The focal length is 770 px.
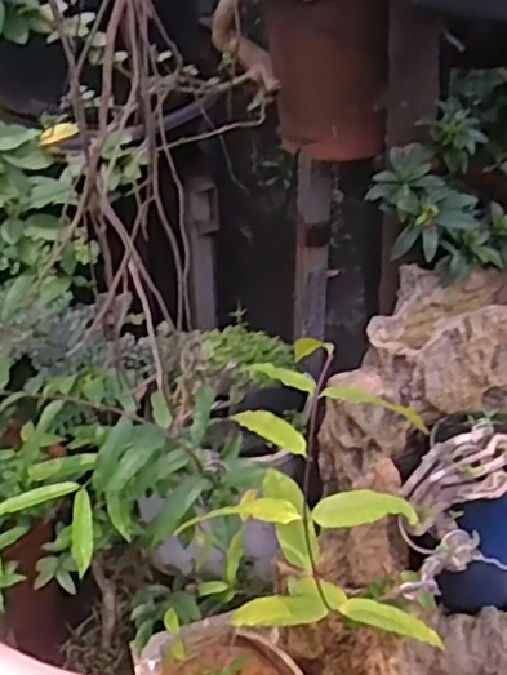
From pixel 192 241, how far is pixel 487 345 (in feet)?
2.574

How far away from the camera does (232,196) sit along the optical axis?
1.672m

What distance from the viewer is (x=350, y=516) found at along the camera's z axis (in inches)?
13.26

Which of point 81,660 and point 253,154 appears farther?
point 253,154

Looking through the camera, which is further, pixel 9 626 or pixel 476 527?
pixel 9 626

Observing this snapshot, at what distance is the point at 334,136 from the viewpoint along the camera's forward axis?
0.750 m

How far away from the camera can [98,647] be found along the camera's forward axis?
34.73 inches

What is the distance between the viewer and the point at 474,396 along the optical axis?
2.216 ft

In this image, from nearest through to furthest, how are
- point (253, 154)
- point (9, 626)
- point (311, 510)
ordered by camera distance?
point (311, 510) → point (9, 626) → point (253, 154)

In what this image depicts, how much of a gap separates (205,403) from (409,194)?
244mm

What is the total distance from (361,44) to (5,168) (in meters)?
0.314

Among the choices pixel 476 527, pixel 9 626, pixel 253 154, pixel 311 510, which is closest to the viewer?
pixel 311 510

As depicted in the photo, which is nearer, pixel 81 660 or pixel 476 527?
pixel 476 527

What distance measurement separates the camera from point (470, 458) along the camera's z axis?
0.575 m

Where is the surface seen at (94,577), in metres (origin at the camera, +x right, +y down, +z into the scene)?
(-0.181, 0.276, 0.880)

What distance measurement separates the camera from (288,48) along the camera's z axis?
72.6 centimetres

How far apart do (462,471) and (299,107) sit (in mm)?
391

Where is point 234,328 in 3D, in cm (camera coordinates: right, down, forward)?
(-2.3, -1.0, 97.7)

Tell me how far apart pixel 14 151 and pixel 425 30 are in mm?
328

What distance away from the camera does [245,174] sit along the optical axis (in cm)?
159.4

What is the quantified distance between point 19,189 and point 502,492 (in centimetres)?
42.7

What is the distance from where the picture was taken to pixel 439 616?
0.631 meters

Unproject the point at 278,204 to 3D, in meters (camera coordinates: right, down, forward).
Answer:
(0.053, -0.269, 1.586)
